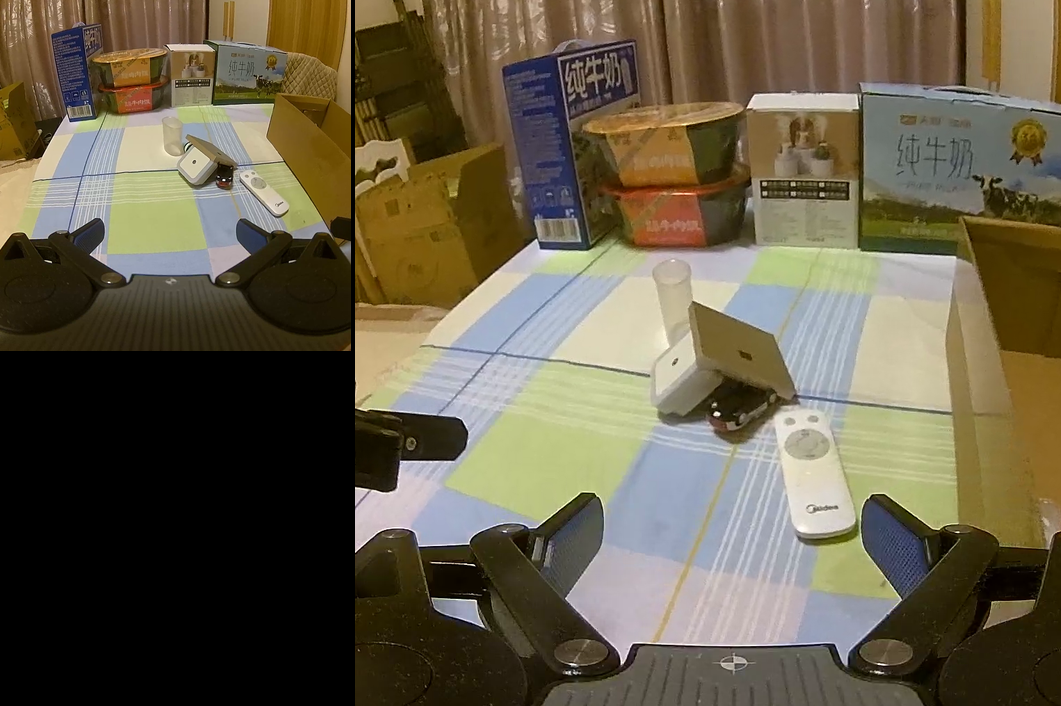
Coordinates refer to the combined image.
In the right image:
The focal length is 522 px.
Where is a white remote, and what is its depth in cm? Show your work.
Pixel: (815, 485)
Endpoints: (783, 477), (841, 465)
Size in the image = √((841 − 783)² + (477 − 465)²) = 59 px
Physical size ≈ 4.1 cm
Depth = focal length × physical size ÷ size in the image = 522 × 4.1 ÷ 59 = 36.3 cm
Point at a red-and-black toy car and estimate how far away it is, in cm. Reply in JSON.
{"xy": [742, 412], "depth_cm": 39.2}
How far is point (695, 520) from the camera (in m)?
0.34
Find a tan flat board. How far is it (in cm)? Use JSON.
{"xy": [742, 349], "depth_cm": 43.0}
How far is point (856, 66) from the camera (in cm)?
128.4
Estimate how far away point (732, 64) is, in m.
1.36
